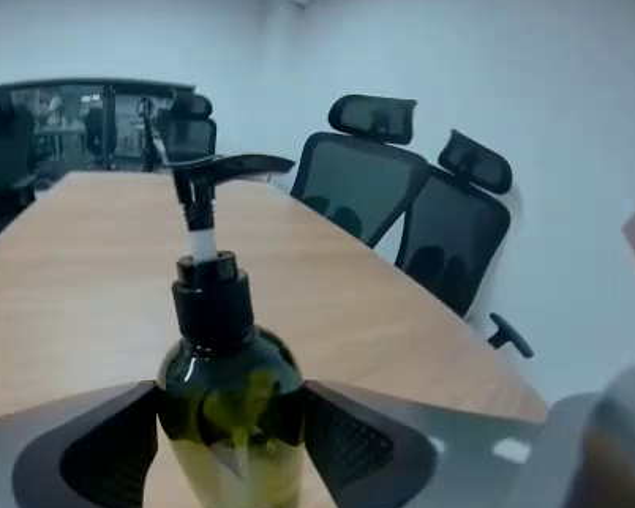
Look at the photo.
Operator: Quick one: the surface at x=92, y=216 nearer the lens than the surface at x=95, y=125? Reply YES or NO.
Robot: YES
Operator: Quick one: the surface at x=281, y=431 nearer the lens than the surface at x=438, y=346? Reply YES or NO.
Robot: YES
Operator: Quick one: the surface at x=67, y=360 nearer the lens than the surface at x=141, y=388? Reply YES or NO.
Robot: NO
Operator: At what distance from the camera does the surface at x=76, y=166 appear? Roughly is fine.
Robot: 1510 millimetres
Operator: how far apart the surface at x=438, y=346 and the surface at x=95, y=125
Roughly is fine.
Robot: 2832 millimetres
